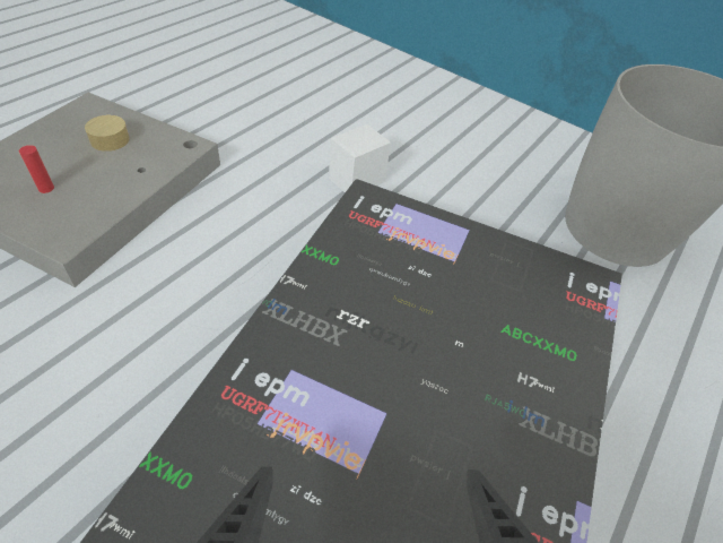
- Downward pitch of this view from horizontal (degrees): 49
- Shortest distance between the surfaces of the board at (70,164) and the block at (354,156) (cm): 7.8
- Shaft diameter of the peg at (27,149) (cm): 0.9
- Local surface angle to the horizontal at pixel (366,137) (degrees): 0
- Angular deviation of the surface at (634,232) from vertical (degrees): 6
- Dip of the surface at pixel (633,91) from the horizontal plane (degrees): 89
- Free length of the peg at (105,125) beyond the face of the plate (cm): 1.1
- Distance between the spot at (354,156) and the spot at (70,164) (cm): 17.9
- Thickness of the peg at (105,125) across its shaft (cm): 2.4
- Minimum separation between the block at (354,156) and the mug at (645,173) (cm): 12.4
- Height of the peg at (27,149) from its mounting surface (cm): 2.8
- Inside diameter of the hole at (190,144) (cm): 0.9
